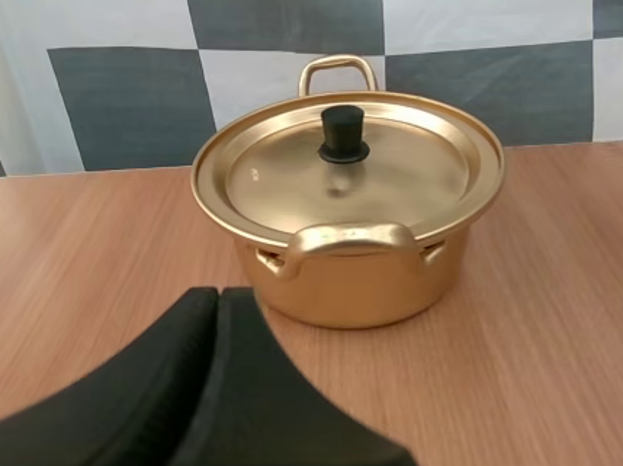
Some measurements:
how wide the pot near (x=349, y=196) is? In mm, please. Return JSON. Answer: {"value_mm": 156}
Depth of the lid near (x=371, y=154) from the viewer? In mm, please. Return JSON. Answer: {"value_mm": 315}
Give the depth of the small black knob near (x=341, y=121) relative to the camera. In mm, please. Return JSON. Answer: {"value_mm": 295}
